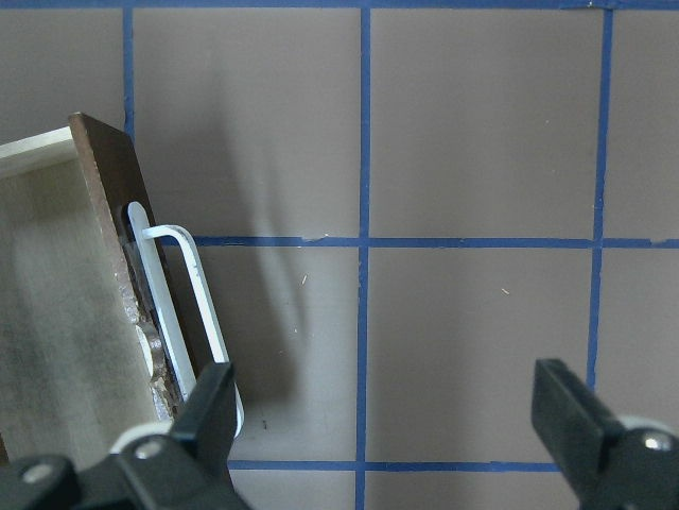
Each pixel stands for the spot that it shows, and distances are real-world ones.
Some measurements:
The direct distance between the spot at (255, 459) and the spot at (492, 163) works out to 15.4 inches.
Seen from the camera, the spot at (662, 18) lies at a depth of 19.1 inches.
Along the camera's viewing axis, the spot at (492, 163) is 19.6 inches out.
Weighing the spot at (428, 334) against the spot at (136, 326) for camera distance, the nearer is the spot at (136, 326).
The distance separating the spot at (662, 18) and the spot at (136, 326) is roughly 21.8 inches.
